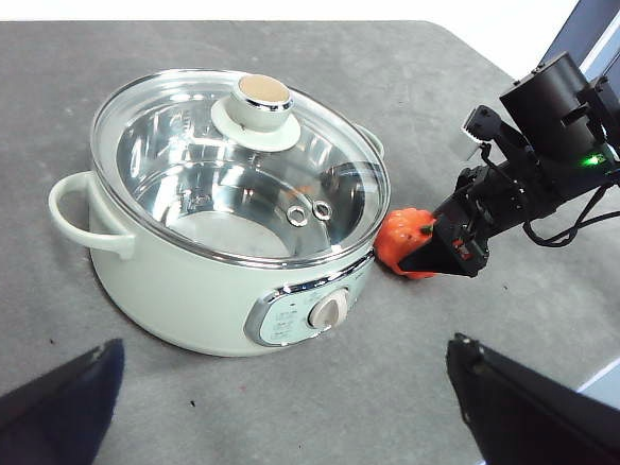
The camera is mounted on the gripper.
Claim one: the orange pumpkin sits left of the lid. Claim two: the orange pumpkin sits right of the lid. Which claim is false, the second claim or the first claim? The first claim.
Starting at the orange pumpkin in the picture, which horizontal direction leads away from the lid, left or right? Right.
